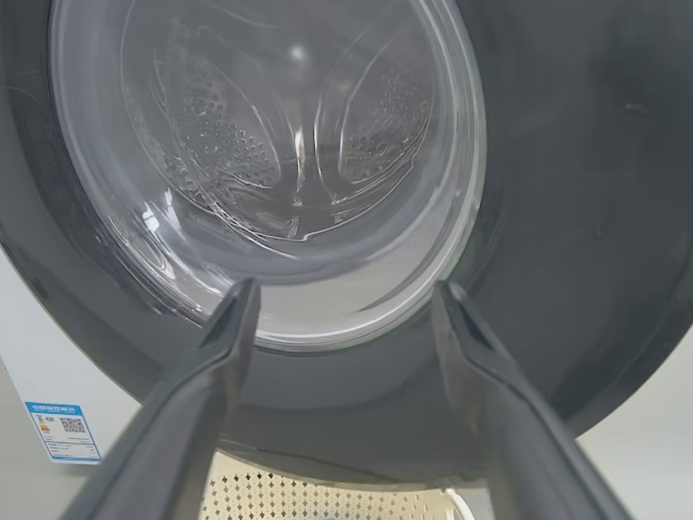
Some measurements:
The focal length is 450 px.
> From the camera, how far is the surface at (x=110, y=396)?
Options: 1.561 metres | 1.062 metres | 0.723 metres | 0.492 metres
0.492 metres
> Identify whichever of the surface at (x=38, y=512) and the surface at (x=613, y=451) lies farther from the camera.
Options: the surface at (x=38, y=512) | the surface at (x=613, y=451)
the surface at (x=613, y=451)
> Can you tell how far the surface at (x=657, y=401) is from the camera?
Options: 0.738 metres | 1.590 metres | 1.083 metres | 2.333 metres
0.738 metres
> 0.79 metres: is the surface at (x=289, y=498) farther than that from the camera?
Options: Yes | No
No
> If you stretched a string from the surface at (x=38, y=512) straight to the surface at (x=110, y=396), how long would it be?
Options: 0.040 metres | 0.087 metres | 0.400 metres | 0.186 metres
0.186 metres
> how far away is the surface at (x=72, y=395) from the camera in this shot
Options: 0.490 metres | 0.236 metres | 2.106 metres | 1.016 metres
0.490 metres
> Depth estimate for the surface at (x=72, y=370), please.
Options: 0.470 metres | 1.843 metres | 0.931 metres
0.470 metres
